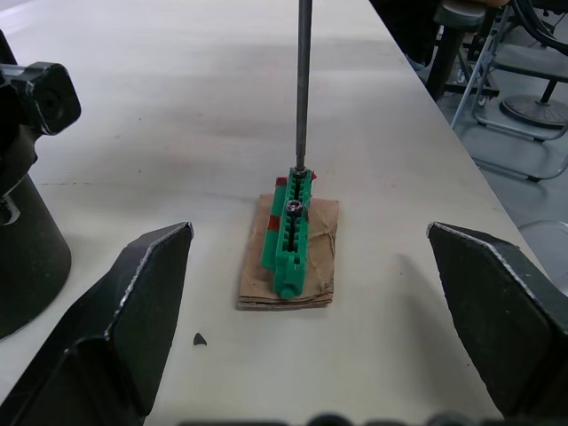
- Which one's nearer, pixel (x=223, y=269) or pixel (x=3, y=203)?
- Pixel (x=3, y=203).
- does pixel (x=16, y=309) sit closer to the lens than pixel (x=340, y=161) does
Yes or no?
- Yes.
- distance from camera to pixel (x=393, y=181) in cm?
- 15.1cm.
